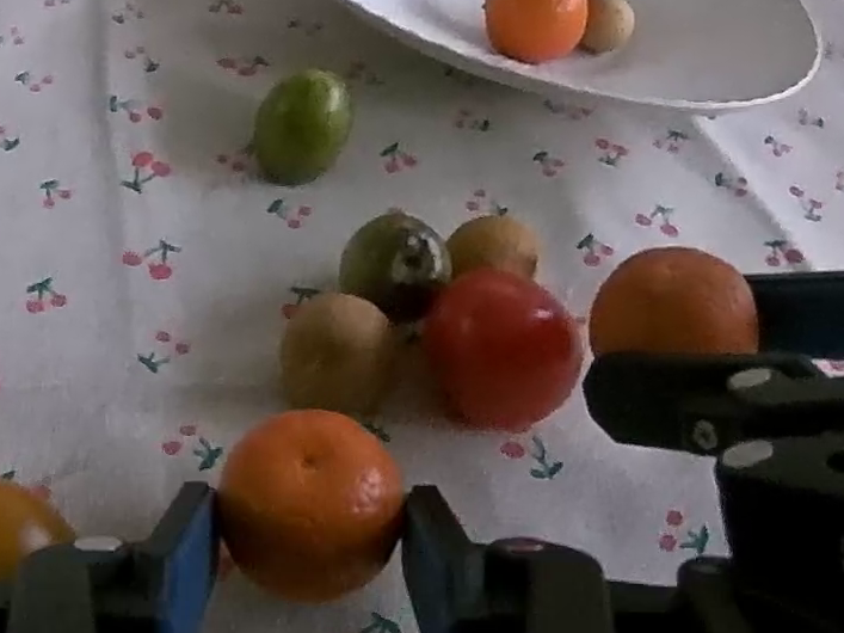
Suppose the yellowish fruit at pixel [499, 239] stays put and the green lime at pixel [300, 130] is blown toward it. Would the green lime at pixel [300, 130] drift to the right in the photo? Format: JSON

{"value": "yes"}

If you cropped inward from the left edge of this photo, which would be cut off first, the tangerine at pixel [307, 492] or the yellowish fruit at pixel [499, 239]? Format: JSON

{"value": "the tangerine"}

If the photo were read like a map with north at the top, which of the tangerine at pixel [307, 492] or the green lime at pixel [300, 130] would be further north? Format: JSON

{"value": "the green lime"}

